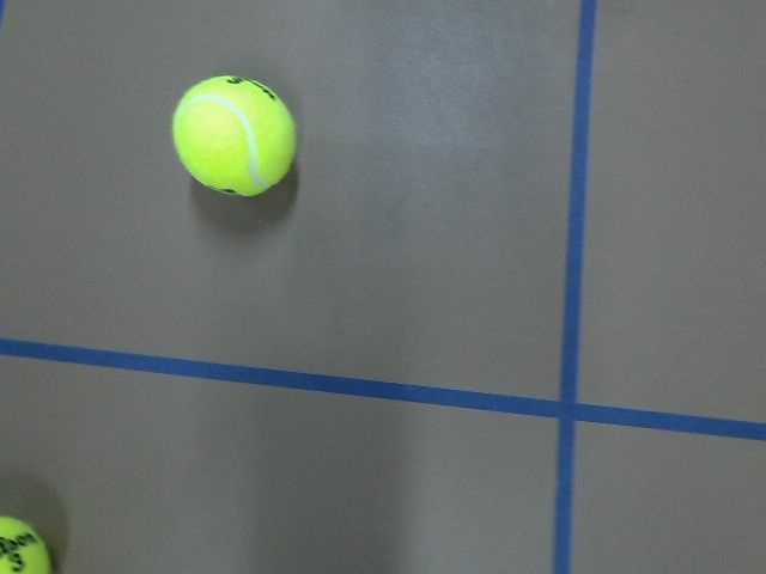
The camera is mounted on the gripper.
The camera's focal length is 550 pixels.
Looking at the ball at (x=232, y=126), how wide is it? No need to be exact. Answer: Maybe 7 cm.
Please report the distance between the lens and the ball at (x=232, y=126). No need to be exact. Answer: I'd estimate 30 cm.
